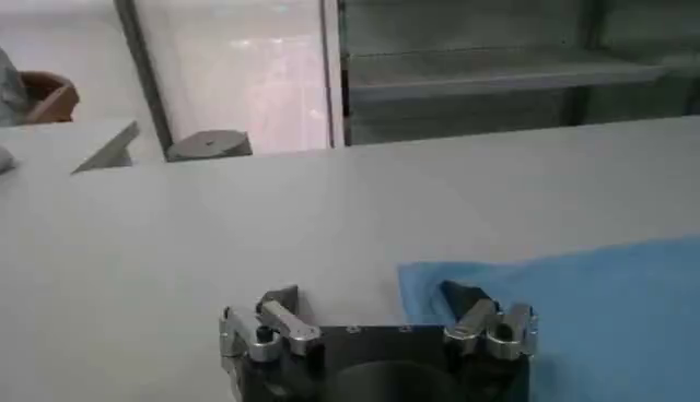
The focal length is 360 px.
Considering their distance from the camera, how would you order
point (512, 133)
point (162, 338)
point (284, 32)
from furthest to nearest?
point (284, 32) → point (512, 133) → point (162, 338)

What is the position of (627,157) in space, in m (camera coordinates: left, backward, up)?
(-0.294, -0.381, 0.051)

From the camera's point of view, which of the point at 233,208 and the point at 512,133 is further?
the point at 512,133

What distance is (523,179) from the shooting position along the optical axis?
0.349 metres

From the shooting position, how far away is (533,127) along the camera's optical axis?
1.415 metres

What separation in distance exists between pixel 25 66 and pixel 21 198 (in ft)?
4.671

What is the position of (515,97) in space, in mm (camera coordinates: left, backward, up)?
(-616, -1344, 404)

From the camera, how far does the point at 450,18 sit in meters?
1.211

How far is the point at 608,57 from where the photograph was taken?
1149mm

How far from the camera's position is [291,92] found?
145.7cm

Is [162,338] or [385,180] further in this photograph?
[385,180]

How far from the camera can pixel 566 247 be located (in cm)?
26.0

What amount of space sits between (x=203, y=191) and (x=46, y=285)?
0.474ft

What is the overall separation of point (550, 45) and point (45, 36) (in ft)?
6.023

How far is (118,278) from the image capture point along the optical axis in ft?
0.827

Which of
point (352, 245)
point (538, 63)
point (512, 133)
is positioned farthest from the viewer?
point (538, 63)

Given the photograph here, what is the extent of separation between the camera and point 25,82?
1.131 meters

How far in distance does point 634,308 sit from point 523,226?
0.301ft

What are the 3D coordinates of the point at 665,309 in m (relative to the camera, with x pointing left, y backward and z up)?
(-0.183, -0.209, -0.061)

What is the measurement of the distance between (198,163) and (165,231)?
0.137 m

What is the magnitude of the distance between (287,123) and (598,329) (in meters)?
1.449

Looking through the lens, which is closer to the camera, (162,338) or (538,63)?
(162,338)

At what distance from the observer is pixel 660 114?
105.7 centimetres
